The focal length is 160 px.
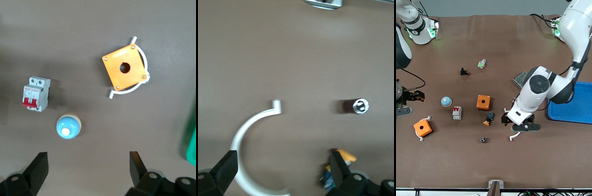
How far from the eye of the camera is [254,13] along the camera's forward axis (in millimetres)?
312

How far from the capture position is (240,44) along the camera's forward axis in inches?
11.94

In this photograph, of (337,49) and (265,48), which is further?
(337,49)

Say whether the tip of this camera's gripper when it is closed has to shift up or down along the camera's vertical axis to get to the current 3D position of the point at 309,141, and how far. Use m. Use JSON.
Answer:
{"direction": "down", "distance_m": 0.022}

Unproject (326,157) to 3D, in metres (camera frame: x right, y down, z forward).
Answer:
(0.063, 0.120, 0.321)

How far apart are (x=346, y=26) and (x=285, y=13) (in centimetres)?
13.7

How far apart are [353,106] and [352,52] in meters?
0.131

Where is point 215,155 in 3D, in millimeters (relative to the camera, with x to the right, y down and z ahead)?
(-146, 104, 281)

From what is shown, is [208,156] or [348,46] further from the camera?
[348,46]

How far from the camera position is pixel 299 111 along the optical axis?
0.316m

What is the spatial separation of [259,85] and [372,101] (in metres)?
0.245

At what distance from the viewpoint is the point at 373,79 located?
13.96 inches

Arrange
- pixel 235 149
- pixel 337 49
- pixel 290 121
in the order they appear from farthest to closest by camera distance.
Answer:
pixel 337 49 → pixel 290 121 → pixel 235 149

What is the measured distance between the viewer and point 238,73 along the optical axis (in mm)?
299

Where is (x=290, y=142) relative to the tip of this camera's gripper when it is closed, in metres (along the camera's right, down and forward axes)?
(0.001, 0.023, 0.145)

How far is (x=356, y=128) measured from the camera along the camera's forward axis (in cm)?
33.8

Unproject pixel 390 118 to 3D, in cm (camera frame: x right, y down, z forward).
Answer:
(21.4, 4.8, 35.6)

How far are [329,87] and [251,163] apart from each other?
21.3 cm

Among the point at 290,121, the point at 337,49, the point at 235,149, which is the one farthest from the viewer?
the point at 337,49

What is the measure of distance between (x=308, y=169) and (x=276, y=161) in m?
0.065

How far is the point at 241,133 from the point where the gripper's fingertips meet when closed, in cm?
13.9

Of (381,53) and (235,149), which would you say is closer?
(235,149)

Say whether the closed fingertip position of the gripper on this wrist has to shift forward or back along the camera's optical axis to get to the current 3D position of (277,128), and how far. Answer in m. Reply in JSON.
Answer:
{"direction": "forward", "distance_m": 0.142}

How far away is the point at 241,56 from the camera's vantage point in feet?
0.990

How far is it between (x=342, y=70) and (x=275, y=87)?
0.491 feet

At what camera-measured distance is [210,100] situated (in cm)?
28.6

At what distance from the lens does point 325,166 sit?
0.318m
